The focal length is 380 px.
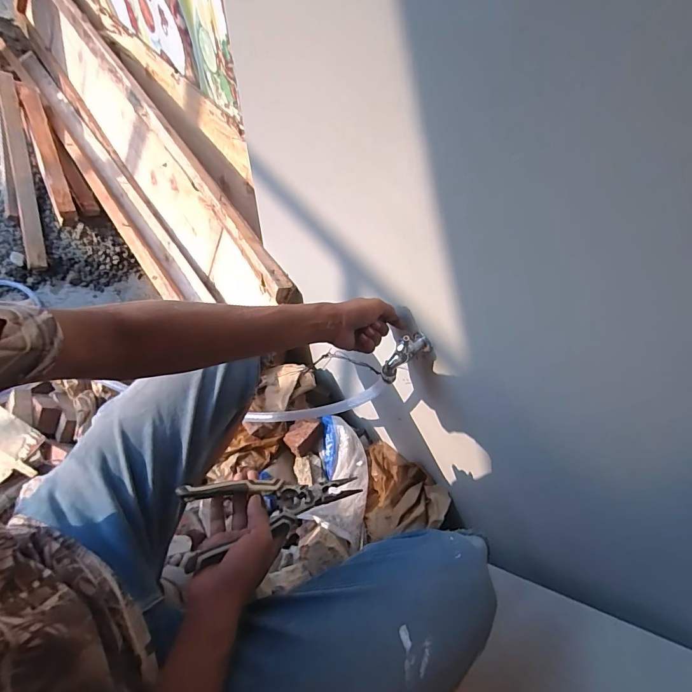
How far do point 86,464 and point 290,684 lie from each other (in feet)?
1.095

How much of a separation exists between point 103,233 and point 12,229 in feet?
1.193

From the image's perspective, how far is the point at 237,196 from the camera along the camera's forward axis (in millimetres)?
1282

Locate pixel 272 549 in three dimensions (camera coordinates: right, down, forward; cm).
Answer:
(-8.1, 22.4, 42.3)

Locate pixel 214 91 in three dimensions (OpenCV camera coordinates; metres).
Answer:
(-0.426, -0.821, 1.239)

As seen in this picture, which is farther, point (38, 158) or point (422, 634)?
point (38, 158)

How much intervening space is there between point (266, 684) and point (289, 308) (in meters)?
0.371

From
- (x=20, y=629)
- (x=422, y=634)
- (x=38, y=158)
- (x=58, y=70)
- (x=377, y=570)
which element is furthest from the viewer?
(x=58, y=70)

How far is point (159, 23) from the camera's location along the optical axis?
135.0 cm

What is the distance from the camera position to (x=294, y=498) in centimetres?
48.0

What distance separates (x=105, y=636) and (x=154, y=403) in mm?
250

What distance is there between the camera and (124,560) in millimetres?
417

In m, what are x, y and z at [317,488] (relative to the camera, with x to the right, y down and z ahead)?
(-0.036, 0.182, 0.491)

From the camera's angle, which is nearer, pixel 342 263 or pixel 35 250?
pixel 342 263

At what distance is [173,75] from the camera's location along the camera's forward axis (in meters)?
1.394

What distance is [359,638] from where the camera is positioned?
0.344 metres

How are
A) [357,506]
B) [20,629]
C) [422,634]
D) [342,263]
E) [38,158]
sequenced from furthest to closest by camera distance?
[38,158] > [357,506] > [342,263] > [422,634] > [20,629]

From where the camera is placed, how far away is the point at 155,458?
484 millimetres

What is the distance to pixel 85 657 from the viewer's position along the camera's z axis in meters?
0.291

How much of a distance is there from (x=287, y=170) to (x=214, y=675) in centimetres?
73.2

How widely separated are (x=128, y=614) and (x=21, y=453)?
24.52 inches

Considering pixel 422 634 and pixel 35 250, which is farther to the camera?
pixel 35 250

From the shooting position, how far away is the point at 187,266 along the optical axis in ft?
4.091
